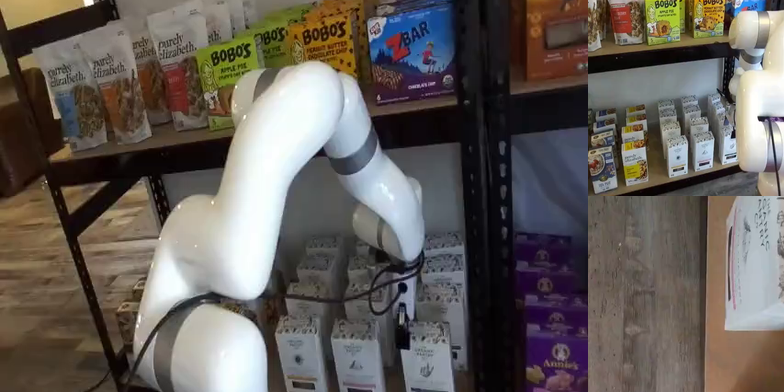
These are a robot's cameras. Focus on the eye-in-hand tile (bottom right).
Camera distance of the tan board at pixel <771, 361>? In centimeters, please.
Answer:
roughly 36.1 centimeters
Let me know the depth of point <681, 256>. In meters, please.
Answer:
roughly 0.460 meters
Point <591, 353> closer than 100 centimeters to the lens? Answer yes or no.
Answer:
yes
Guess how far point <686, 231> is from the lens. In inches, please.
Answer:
roughly 18.3 inches
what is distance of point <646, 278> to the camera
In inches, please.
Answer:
roughly 17.9 inches
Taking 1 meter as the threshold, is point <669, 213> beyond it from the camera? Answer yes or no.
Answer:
no
